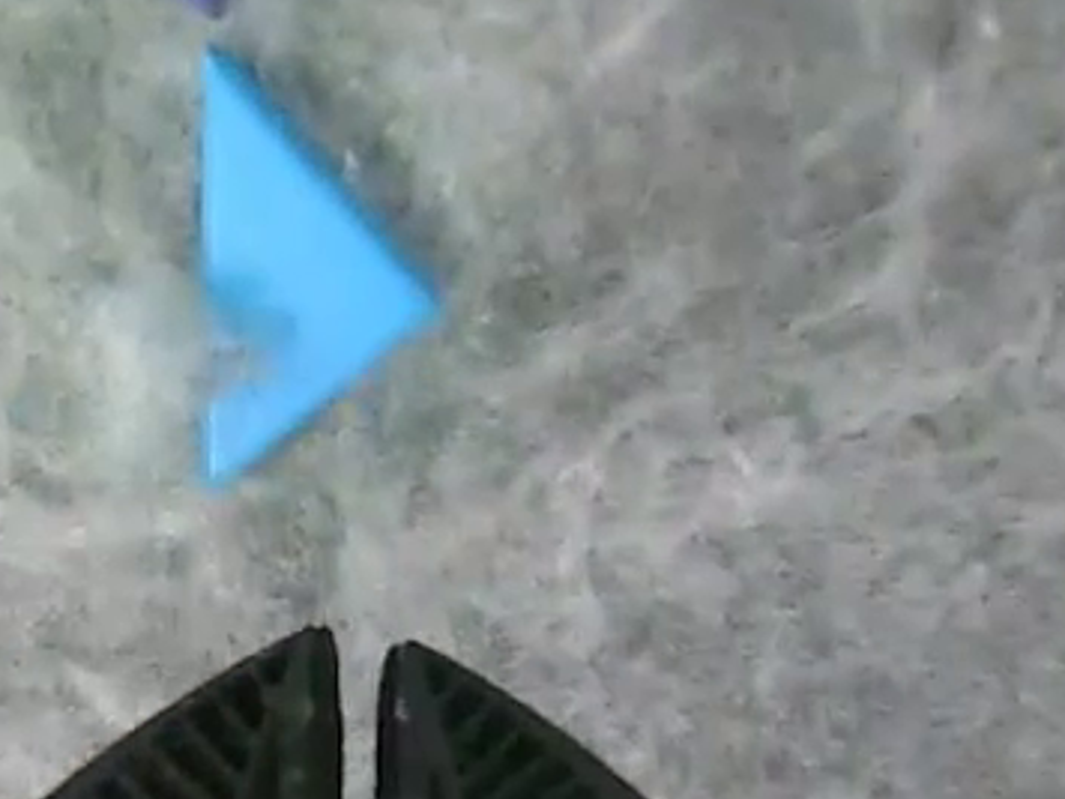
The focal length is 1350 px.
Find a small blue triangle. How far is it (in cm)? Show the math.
Location: (306, 282)
Edge pixels: (201, 267), (408, 267)
Size in the image = 408 − 201 = 207 px
Actual size ≈ 2.2 cm
Depth = focal length × actual size / size in the image = 1350 × 2.2 / 207 = 14.3 cm
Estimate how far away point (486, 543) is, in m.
0.160
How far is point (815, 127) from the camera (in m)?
0.140
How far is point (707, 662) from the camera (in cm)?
16.6
